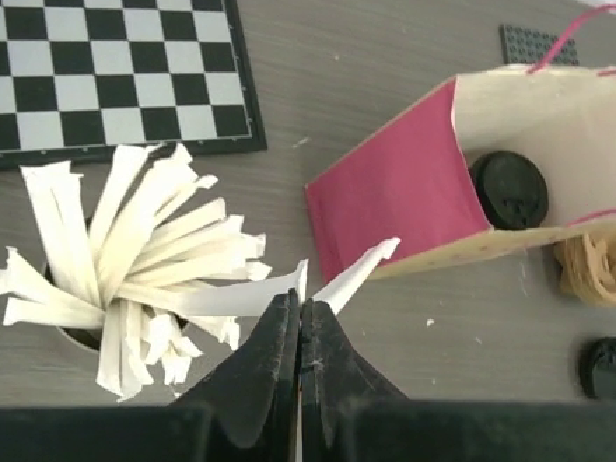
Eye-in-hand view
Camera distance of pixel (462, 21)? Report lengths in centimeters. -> Pixel (462, 21) sits about 80.4 cm away.
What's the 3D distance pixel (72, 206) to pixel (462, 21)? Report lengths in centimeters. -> Close to 62.4 cm.
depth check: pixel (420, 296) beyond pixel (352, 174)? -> Yes.
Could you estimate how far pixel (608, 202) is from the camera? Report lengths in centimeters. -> Somewhere near 54.4 cm.
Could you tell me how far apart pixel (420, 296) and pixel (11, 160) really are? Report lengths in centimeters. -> Looks like 43.0 cm.
